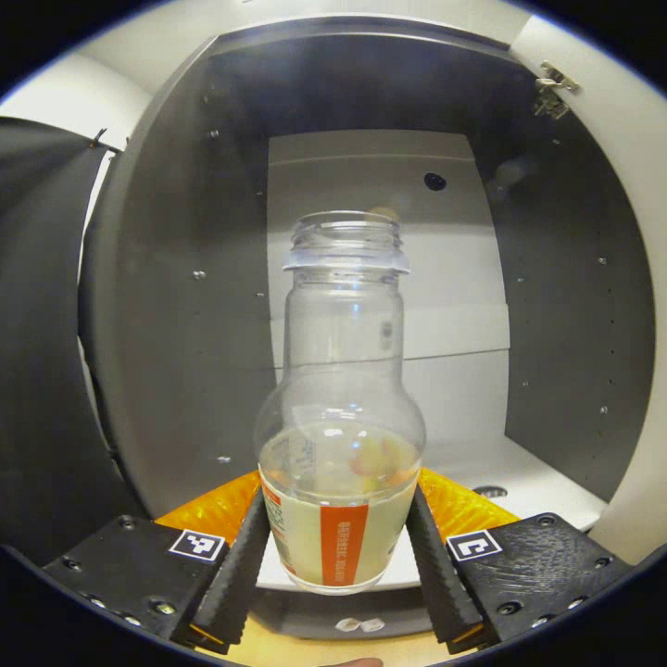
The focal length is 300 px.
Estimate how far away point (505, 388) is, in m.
0.415
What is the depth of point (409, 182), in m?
0.412
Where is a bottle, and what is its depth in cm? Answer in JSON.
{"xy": [337, 429], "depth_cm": 8.1}
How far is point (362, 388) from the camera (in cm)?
8.7
